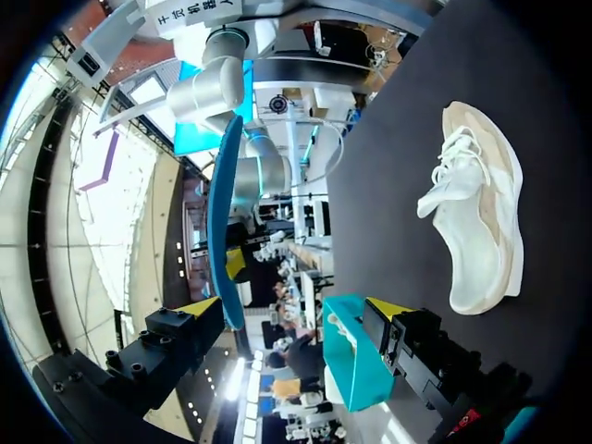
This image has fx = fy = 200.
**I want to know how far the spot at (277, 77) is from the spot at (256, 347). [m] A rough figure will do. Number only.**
7.3

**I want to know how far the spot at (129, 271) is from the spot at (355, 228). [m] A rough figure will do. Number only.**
6.0

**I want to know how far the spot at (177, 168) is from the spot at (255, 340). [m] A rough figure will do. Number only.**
6.5

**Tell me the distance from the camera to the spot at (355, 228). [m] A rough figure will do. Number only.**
0.7

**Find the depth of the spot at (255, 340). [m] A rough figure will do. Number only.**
5.9

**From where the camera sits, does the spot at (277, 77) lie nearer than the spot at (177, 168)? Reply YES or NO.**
YES

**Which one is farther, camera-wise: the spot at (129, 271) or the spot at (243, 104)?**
spot at (129, 271)

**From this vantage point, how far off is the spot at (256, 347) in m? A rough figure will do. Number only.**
5.9

